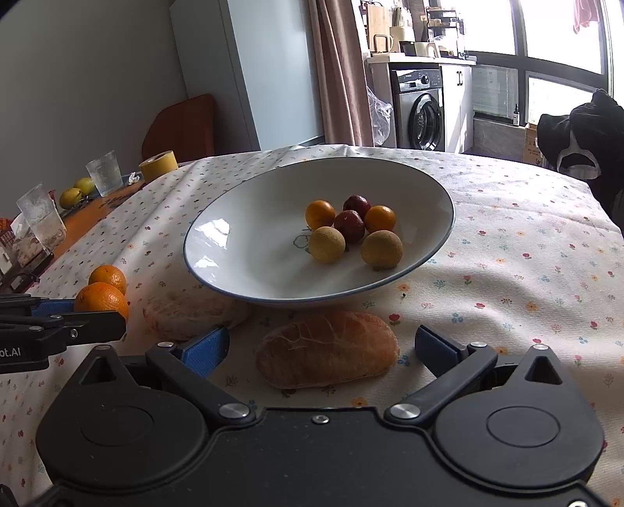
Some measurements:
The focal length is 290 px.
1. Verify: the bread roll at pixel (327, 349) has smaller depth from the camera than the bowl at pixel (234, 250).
yes
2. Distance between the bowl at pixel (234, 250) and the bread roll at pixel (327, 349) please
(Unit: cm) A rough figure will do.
Just about 13 cm.
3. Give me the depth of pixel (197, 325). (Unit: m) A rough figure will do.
About 0.17 m from the camera.
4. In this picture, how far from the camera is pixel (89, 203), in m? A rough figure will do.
Close to 0.57 m.
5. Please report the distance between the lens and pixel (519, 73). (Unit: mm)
I'd say 1651 mm.
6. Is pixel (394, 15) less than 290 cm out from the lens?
yes
